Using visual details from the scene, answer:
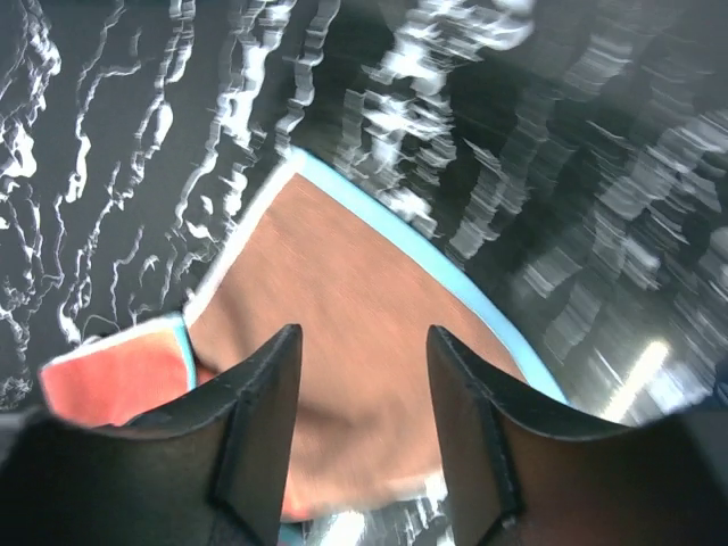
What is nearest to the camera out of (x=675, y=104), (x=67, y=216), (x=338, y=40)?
(x=675, y=104)

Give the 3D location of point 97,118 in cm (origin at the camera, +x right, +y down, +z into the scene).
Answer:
(-19.5, -11.5, 31.7)

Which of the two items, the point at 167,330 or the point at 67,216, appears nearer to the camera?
the point at 167,330

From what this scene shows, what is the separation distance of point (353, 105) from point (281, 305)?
13.8 centimetres

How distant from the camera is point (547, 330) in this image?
27.0 centimetres

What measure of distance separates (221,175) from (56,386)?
0.212m

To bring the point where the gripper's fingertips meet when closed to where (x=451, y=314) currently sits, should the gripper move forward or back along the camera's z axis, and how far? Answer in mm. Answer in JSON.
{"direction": "forward", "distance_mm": 128}

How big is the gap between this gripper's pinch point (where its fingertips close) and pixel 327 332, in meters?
0.155

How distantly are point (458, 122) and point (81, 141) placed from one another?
27.2cm

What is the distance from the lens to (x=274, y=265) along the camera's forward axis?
0.302m

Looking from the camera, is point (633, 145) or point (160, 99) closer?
point (633, 145)

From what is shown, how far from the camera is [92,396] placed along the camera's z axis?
334 millimetres

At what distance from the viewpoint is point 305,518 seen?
332mm

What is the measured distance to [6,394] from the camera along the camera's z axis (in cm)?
39.0

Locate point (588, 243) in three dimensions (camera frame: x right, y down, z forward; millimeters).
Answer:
(127, -20, 256)

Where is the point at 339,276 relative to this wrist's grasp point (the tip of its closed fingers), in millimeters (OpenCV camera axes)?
(-17, -20, 142)

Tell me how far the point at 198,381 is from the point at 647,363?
0.293 m

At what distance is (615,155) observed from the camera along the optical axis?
24.4 cm

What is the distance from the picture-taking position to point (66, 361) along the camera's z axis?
0.339 meters

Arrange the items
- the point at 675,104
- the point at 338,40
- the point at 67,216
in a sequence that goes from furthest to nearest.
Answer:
the point at 67,216
the point at 338,40
the point at 675,104

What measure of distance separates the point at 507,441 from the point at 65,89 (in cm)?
38.4

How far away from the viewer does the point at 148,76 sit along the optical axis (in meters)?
0.302

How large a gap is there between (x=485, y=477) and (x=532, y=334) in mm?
211

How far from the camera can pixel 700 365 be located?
0.831ft

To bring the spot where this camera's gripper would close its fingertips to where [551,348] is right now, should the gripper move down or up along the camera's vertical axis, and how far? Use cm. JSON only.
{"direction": "down", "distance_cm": 2.4}

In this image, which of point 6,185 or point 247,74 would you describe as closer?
point 247,74

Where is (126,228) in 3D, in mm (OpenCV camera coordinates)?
(-179, -37, 328)
